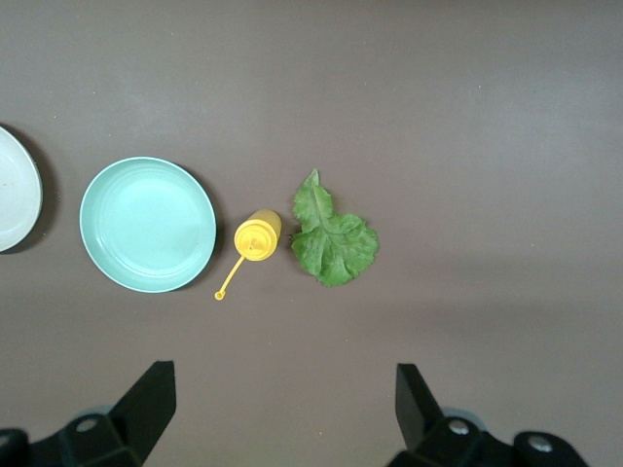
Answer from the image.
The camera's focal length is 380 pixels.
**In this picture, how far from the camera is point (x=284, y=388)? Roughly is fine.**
61 centimeters.

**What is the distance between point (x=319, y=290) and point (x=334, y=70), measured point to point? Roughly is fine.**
32 centimeters.

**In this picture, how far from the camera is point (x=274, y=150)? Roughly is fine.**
54 centimeters.

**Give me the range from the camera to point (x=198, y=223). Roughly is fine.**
56 centimeters.

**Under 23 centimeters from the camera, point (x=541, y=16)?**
Nope.

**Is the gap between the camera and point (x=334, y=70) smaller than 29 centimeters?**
Nope.

